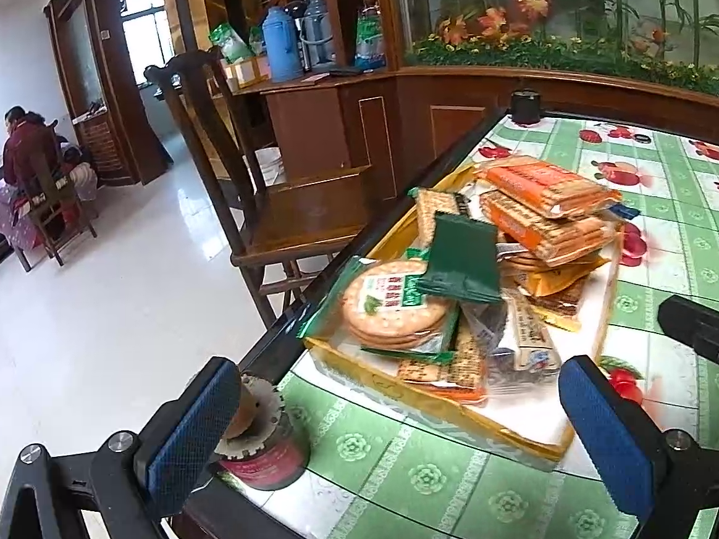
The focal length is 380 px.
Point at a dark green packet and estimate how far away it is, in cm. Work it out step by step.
Pixel: (464, 270)
Edge pixels: (428, 252), (497, 265)
Apparent span = √((497 - 428)² + (265 - 252)²) = 70 px
Real span ≈ 4.7 cm
Depth = focal length × real span / apparent span = 380 × 4.7 / 70 = 25.5 cm
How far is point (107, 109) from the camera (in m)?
2.70
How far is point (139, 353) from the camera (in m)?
1.31
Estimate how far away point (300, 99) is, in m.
1.54
